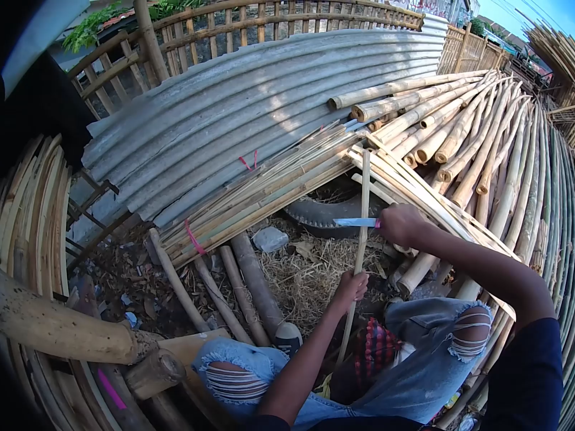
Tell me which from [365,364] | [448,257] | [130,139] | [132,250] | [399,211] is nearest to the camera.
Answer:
[448,257]

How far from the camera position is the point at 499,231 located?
65.9cm

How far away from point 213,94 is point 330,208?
0.645 m

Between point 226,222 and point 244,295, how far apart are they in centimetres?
29.7

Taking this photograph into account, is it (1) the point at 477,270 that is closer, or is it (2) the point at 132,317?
(1) the point at 477,270

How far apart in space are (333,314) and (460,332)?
273mm

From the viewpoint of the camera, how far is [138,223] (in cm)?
107.6

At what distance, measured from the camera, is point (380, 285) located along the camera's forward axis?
84.6cm

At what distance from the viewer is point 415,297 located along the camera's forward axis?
2.408ft

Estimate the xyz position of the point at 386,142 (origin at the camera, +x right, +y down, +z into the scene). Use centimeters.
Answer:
(40.2, -30.3, 80.7)

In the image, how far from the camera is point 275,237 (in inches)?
37.30

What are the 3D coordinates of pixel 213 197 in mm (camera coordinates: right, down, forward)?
(-327, -75, 928)

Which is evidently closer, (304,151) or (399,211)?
(399,211)

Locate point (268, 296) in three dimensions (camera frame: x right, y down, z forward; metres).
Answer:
(-0.077, 0.302, 0.790)

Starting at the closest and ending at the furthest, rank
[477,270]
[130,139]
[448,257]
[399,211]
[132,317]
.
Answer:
[477,270] < [448,257] < [399,211] < [130,139] < [132,317]

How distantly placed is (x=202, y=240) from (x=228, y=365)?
2.055 feet

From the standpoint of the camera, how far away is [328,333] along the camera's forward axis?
0.408 metres

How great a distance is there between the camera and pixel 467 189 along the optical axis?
0.747 metres

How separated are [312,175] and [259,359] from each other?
27.29 inches

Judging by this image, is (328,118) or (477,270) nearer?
(477,270)

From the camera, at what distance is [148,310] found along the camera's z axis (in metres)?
0.831

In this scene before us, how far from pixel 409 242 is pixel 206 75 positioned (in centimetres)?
82.5

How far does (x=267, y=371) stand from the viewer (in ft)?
1.135
